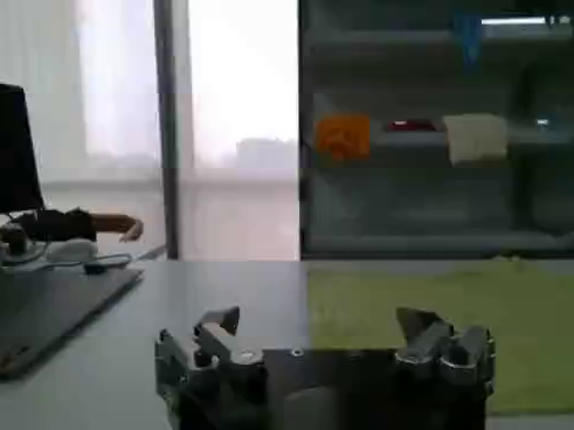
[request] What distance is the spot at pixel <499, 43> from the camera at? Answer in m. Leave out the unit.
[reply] 1.312
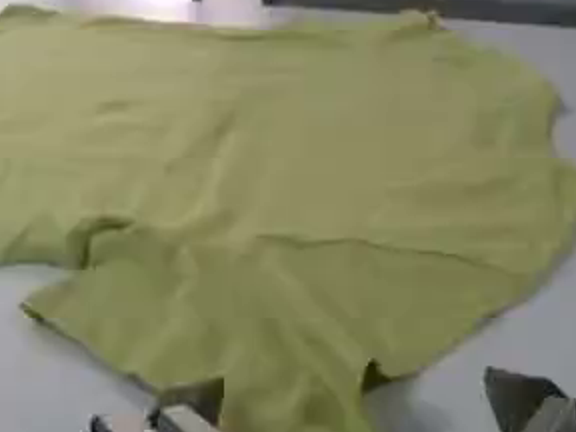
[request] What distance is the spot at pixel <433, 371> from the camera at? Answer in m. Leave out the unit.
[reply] 0.249
